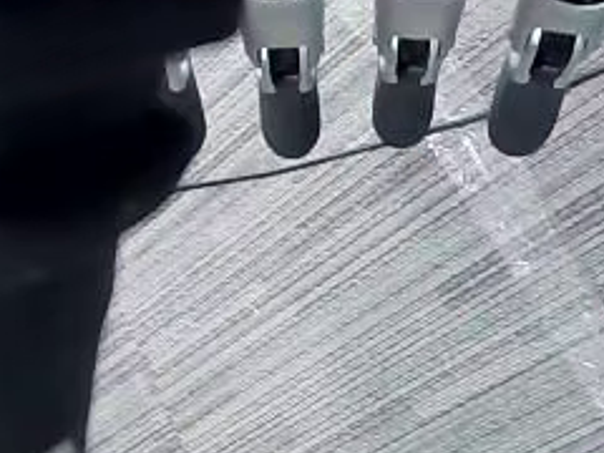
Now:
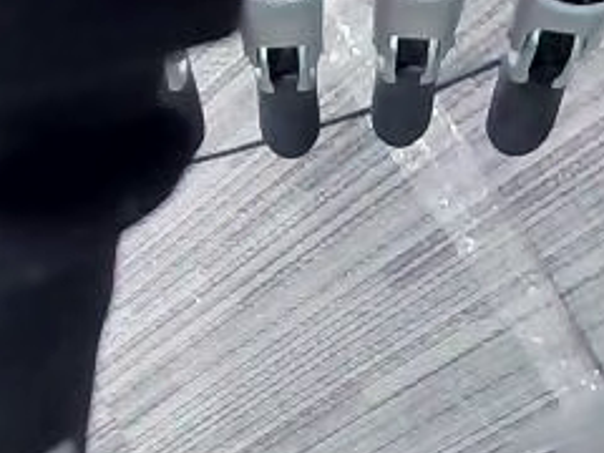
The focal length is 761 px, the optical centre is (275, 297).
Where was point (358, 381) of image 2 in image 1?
[408, 397]
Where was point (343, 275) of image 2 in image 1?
[397, 292]
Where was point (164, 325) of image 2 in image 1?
[222, 334]
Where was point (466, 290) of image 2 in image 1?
[520, 312]
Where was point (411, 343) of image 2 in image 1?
[462, 362]
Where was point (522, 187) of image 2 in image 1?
[579, 212]
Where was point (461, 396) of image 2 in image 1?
[511, 417]
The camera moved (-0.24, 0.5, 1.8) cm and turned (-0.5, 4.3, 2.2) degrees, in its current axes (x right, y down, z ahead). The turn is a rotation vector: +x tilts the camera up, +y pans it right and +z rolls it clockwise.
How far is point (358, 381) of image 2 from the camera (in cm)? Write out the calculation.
Match in image 1: (408, 397)
Lens distortion: small
Corrected for the turn = (408, 397) rotated by (0.5, -4.3, -2.2) degrees = (353, 385)
Parallax in x = 353 - 358 = -5 px, too small to triangulate
Estimated depth: about 63.4 cm
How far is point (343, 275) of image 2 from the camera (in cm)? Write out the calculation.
Match in image 1: (397, 292)
Lens distortion: small
Corrected for the turn = (397, 292) rotated by (0.5, -4.3, -2.2) degrees = (339, 282)
Parallax in y = 282 - 275 = 7 px, too small to triangulate
Estimated depth: about 63.6 cm
